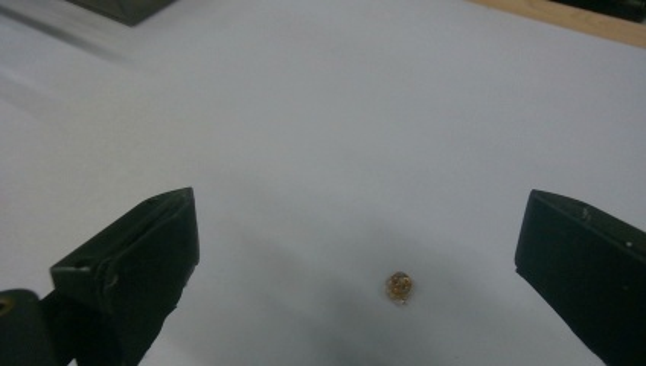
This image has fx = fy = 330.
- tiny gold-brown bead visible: Y
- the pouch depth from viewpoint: Not visible
